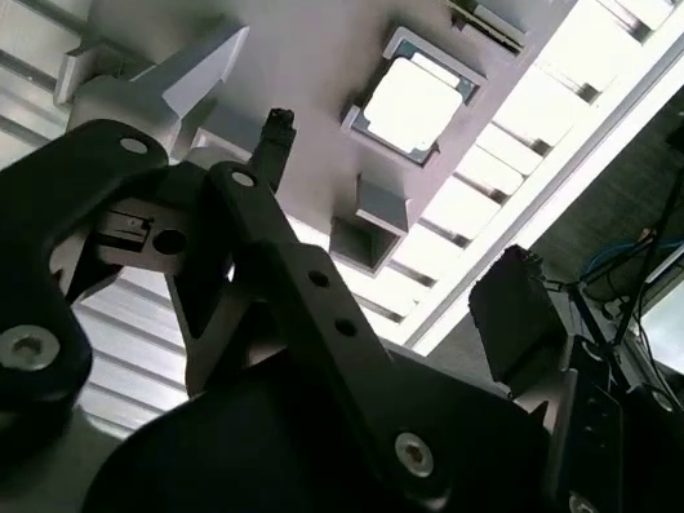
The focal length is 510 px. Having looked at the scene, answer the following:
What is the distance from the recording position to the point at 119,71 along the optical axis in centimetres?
27.6

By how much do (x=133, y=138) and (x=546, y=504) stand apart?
9.6cm

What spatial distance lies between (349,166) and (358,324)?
0.783 ft

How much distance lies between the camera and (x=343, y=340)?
75 millimetres

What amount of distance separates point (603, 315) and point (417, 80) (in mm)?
1334

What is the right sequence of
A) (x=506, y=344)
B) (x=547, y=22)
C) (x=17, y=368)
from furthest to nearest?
(x=547, y=22), (x=506, y=344), (x=17, y=368)

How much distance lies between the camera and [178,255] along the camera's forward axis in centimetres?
10.4

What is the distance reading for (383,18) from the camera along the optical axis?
26.1 cm

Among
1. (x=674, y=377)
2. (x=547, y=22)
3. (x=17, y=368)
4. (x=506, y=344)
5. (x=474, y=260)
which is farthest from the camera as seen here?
(x=674, y=377)

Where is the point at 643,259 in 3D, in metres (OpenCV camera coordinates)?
(0.749, 0.007, 1.240)

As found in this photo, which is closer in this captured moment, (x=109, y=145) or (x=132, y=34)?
(x=109, y=145)

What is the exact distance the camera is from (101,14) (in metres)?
0.269

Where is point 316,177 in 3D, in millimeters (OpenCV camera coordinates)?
(-15, -48, 315)

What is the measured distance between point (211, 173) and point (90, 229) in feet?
0.091

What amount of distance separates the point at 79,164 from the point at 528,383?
0.106 meters

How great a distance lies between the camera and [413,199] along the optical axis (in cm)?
32.1

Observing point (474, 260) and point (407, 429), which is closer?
point (407, 429)

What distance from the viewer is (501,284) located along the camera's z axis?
5.74 inches

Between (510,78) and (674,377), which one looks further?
(674,377)

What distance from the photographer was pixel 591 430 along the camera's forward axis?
83 millimetres

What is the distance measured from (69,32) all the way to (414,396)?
29.9 centimetres

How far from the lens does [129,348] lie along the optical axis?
1.362 ft

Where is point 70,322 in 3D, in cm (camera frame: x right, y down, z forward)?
(-3.3, 0.8, 6.4)
